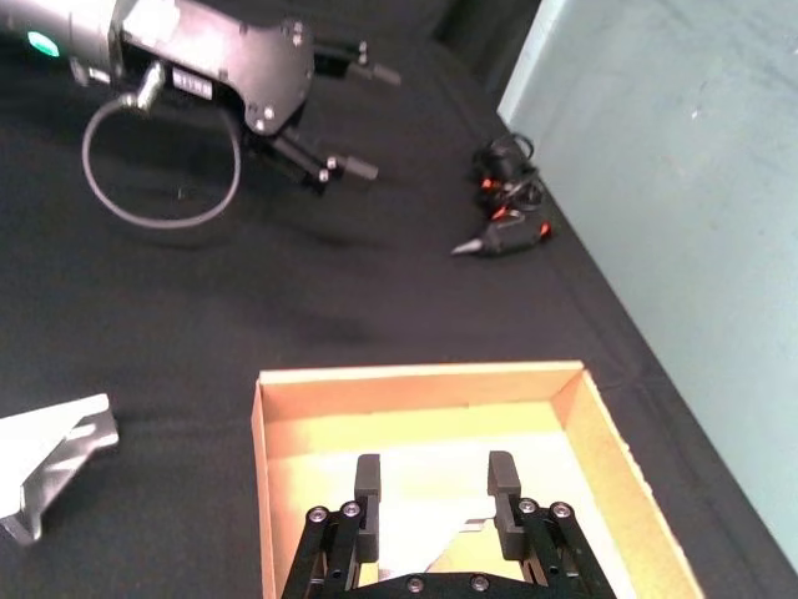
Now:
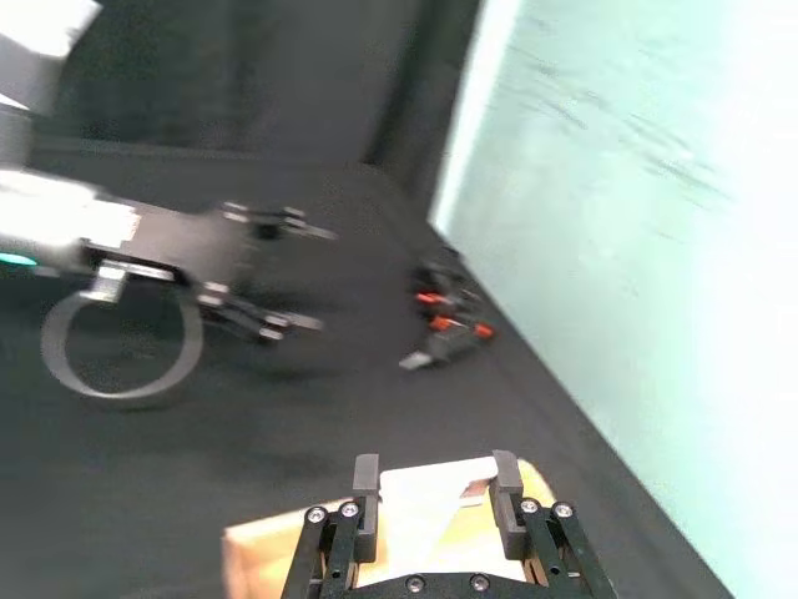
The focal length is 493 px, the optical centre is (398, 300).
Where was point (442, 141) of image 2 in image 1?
[519, 30]
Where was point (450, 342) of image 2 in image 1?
[505, 232]
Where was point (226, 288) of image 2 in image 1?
[280, 117]
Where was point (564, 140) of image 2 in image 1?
[663, 39]
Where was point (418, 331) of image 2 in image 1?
[473, 219]
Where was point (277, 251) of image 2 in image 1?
[331, 113]
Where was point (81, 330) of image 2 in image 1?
[119, 159]
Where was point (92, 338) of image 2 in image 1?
[130, 169]
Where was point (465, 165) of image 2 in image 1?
[540, 63]
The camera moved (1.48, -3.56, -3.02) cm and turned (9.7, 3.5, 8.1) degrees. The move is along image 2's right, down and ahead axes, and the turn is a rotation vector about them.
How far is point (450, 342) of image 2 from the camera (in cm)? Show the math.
In image 1: (505, 232)
Lens distortion: small
Without the rotation = (505, 232) rotated by (-9.7, -3.5, -8.1) degrees = (468, 304)
Parallax in y = 304 − 342 = -38 px
Pixels from centre = 304 − 300 = 4 px
Depth = (focal length × move down − pixels from centre × move ahead) / parallax = (493 × (-3.56) − 4 × (-3.02)) / (-38) = (-1755.08 − (-12.08)) / (-38) = -1743 / (-38) = 45.9 cm
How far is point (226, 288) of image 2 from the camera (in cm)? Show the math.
In image 1: (280, 117)
Lens distortion: small
Without the rotation = (280, 117) rotated by (-9.7, -3.5, -8.1) degrees = (235, 224)
Parallax in y = 224 − 288 = -64 px
Pixels from centre = 224 − 300 = -76 px
Depth = (focal length × move down − pixels from centre × move ahead) / parallax = (493 × (-3.56) − (-76) × (-3.02)) / (-64) = (-1755.08 − 229.52) / (-64) = -1984.6 / (-64) = 31.0 cm
